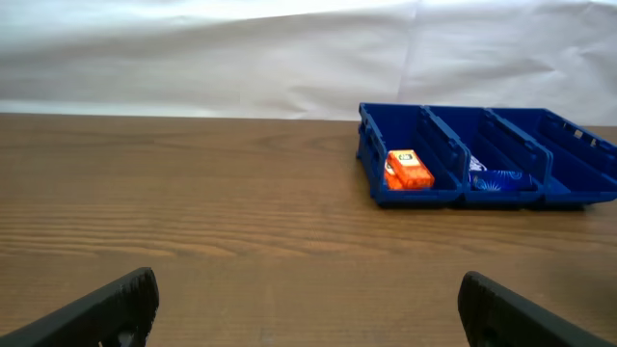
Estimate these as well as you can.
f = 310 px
(1) From the fingertips, how far forward (along the gripper axis) is the blue three-compartment tray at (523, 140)? [centimetres]
Solution: 31.6
(2) Left or right: which way must the jaws travel to line up with the blue three-compartment tray?
Solution: right
(3) Along the gripper's pointing direction, would the orange candy at (416, 178) lie beyond a 70 centimeters advance?
Solution: No
